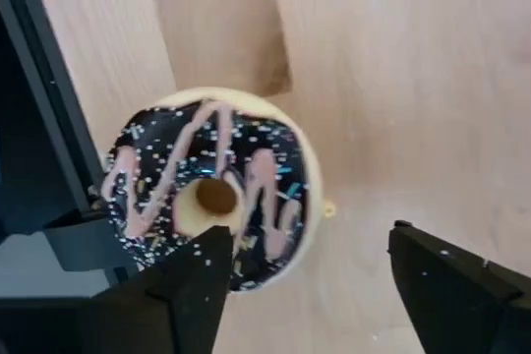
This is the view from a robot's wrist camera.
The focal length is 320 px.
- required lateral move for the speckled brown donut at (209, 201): left
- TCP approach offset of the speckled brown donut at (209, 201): 1.9 cm
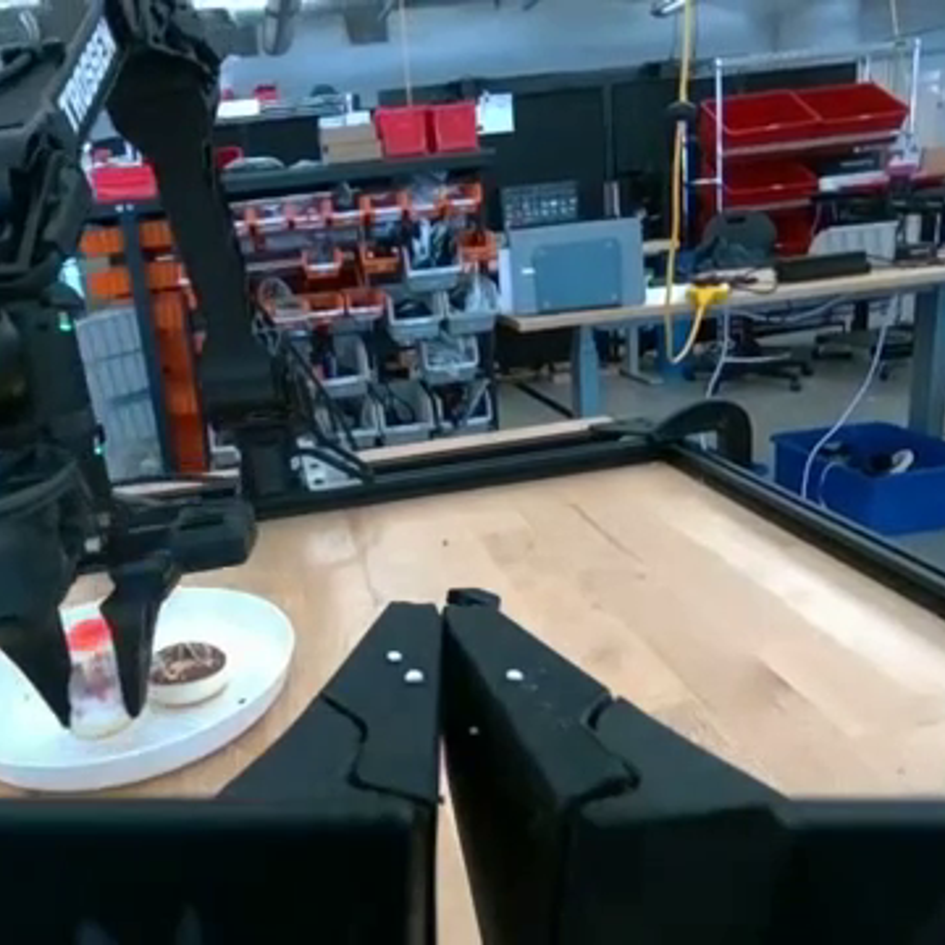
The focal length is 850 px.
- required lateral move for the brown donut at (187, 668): left
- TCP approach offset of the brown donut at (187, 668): 30.7 cm
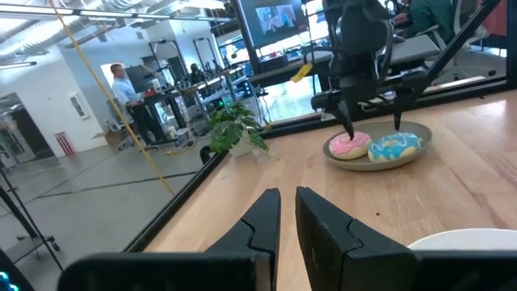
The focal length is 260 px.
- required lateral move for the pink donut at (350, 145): right
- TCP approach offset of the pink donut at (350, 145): 36.7 cm
